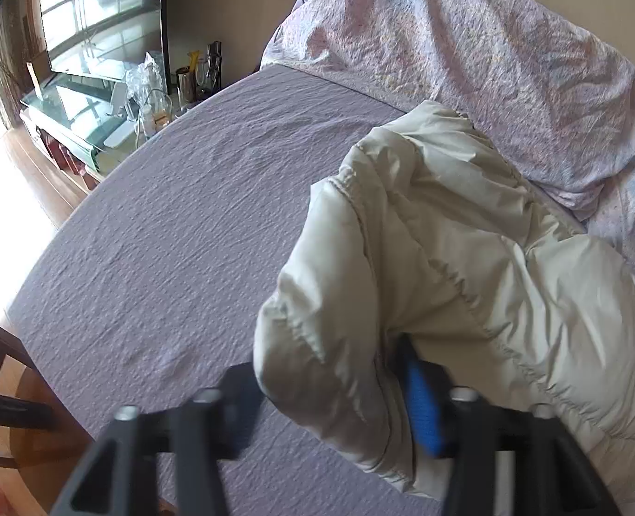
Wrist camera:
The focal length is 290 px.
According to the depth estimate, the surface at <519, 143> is 31.1 cm from the camera.
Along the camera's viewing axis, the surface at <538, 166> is 31.4 cm out.
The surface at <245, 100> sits 29.7 cm from the camera.
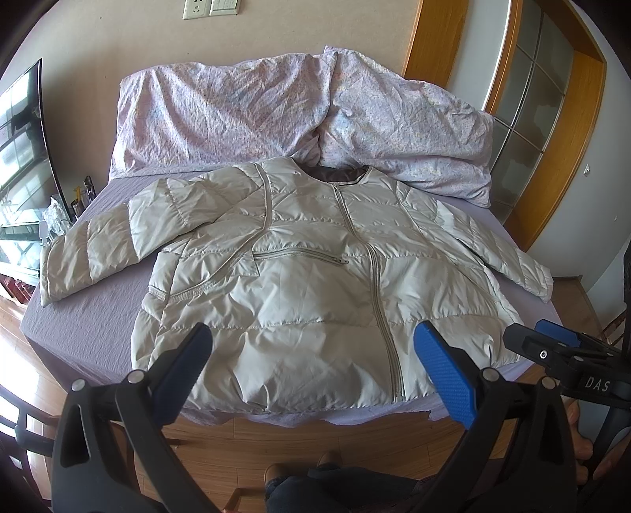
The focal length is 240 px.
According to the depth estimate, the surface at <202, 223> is 34.1 cm from the camera.
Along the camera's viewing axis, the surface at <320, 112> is 53.9 cm out.
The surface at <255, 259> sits 29.6 cm from the camera.
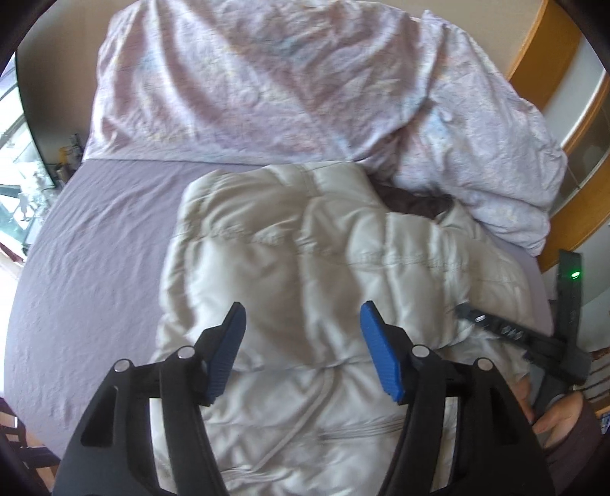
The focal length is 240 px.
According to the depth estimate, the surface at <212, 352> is 7.5 cm from the camera.
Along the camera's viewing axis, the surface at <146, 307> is 20.1 cm out.
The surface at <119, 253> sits 21.9 cm from the camera.
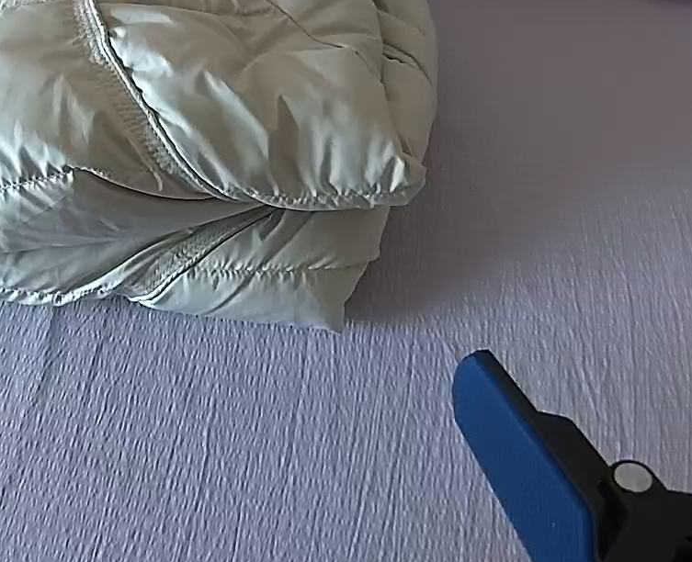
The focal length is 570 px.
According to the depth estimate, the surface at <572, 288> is 29.1 cm from the camera.
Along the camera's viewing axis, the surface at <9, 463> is 23.7 cm out.
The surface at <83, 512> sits 23.1 cm from the camera.
